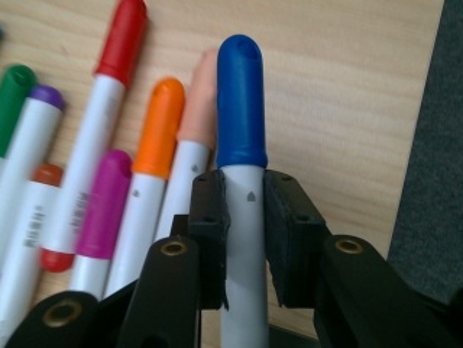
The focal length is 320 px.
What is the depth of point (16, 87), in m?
0.152
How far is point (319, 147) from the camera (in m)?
0.147
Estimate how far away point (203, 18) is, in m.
0.166
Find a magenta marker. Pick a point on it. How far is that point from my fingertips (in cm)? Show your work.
Where the fingertips would meet: pixel (239, 192), depth: about 11.2 cm
Magenta marker: pixel (112, 180), depth: about 13.8 cm
Forward = object depth - fingertip depth = 13.8 - 11.2 = 2.6 cm
Right of the fingertips: about -5.4 cm
Down from the fingertips: about -0.4 cm
Straight-line distance = sqrt(forward^2 + right^2 + down^2) = sqrt(2.6^2 + (-5.4)^2 + (-0.4)^2) = 6.0 cm
